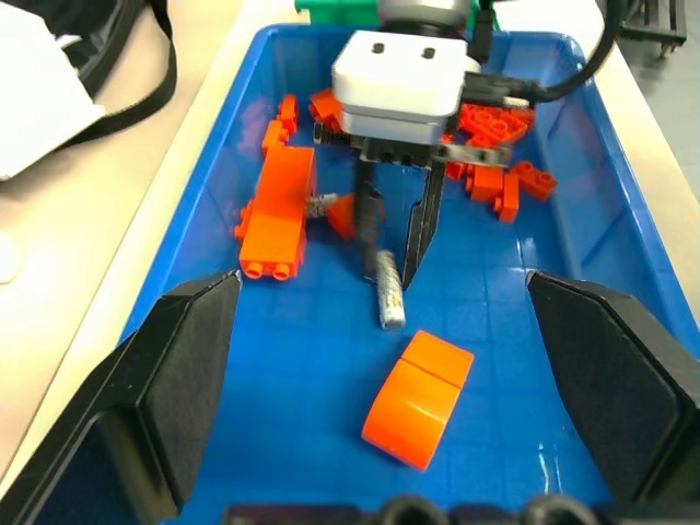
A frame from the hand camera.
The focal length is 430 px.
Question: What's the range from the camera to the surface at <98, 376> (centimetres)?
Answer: roughly 6.3cm

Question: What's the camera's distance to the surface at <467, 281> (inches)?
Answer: roughly 9.7in

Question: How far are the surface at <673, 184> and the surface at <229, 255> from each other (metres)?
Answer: roughly 0.300m

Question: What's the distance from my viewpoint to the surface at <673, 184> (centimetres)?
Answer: roughly 29.5cm

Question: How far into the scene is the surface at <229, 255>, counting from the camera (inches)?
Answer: roughly 9.9in

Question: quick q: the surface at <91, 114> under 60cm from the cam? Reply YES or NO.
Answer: YES

